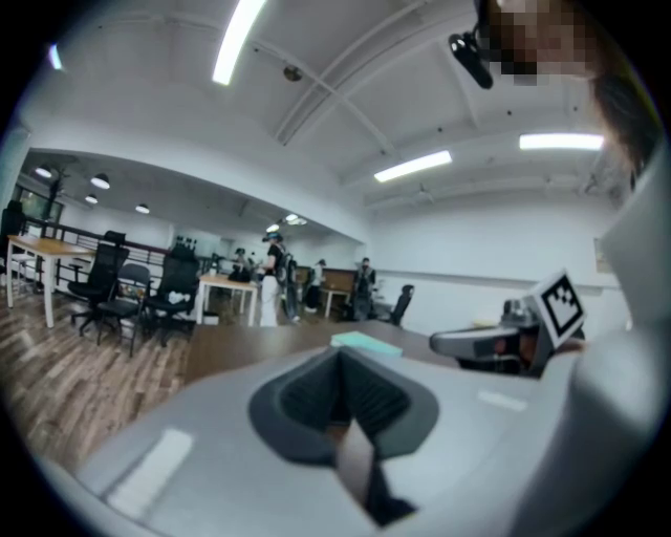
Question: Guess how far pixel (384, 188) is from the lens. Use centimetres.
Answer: 340.2 centimetres

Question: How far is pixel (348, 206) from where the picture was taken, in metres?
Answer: 3.604 metres

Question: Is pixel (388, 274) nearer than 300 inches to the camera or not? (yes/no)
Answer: yes

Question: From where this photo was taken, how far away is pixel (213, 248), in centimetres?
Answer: 476.1 centimetres

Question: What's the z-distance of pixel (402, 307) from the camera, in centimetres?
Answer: 218.0 centimetres

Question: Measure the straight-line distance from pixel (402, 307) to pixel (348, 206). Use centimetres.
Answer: 260.0 centimetres

